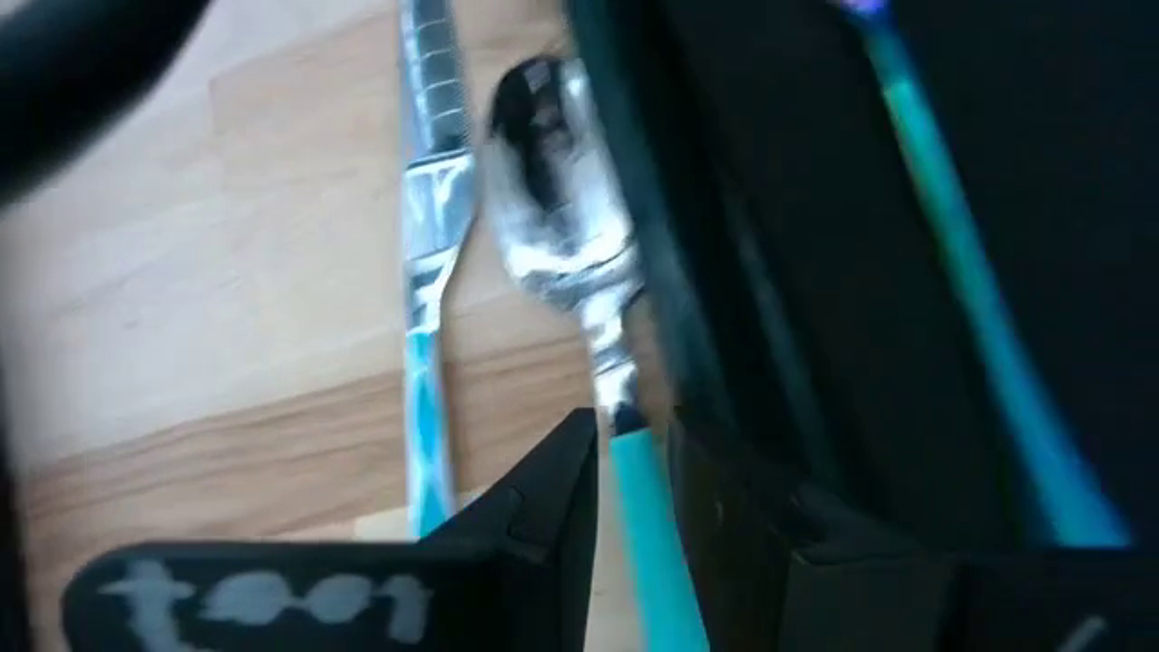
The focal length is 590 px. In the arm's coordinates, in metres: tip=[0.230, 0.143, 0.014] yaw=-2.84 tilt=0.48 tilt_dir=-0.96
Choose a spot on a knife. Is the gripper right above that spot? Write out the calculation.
Knife: pixel (430, 272)
Where the gripper would land: (646, 425)
Offset right in the image ≈ -0.053 m
Offset up in the image ≈ 0.038 m
Image right, in the arm's axes = (cos(yaw), sin(yaw)) = (cos(-2.84), sin(-2.84)) = (-0.955, -0.297)
Image up, in the arm's axes = (-sin(yaw), cos(yaw)) = (0.297, -0.955)
Move = offset right × image right + offset up × image up = -0.053 × (-0.955, -0.297) + 0.038 × (0.297, -0.955) = (0.062, -0.021) m
Goal = tip + move = (0.230, 0.143) + (0.062, -0.021) = (0.292, 0.122) m
Length of the move = √(0.062² + (-0.021)²) = 0.065 m
Lined up (within 0.02 m)? 0.065 ≥ 0.02, so no
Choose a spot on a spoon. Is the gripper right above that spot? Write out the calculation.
Spoon: pixel (565, 245)
Where the gripper would land: (646, 425)
Offset right in the image ≈ -0.018 m
Offset up in the image ≈ 0.042 m
Image right, in the arm's axes = (cos(yaw), sin(yaw)) = (cos(-2.84), sin(-2.84)) = (-0.955, -0.297)
Image up, in the arm's axes = (-sin(yaw), cos(yaw)) = (0.297, -0.955)
Move = offset right × image right + offset up × image up = -0.018 × (-0.955, -0.297) + 0.042 × (0.297, -0.955) = (0.030, -0.035) m
Goal = tip + move = (0.230, 0.143) + (0.030, -0.035) = (0.260, 0.108) m
Length of the move = √(0.030² + (-0.035)²) = 0.046 m
Lined up (within 0.02 m)? 0.046 ≥ 0.02, so no
